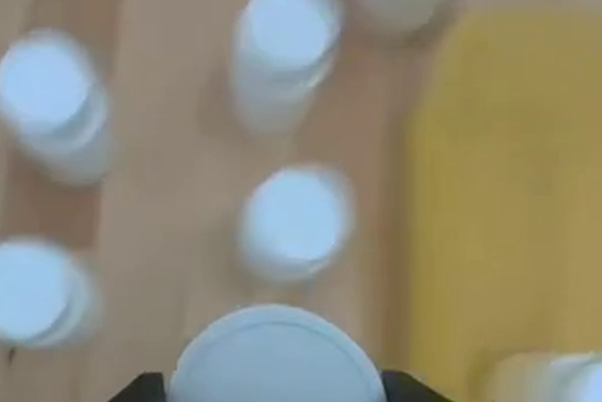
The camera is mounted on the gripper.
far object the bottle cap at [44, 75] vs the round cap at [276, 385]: the bottle cap
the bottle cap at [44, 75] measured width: 3.9 centimetres
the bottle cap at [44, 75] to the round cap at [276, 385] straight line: 17.9 centimetres
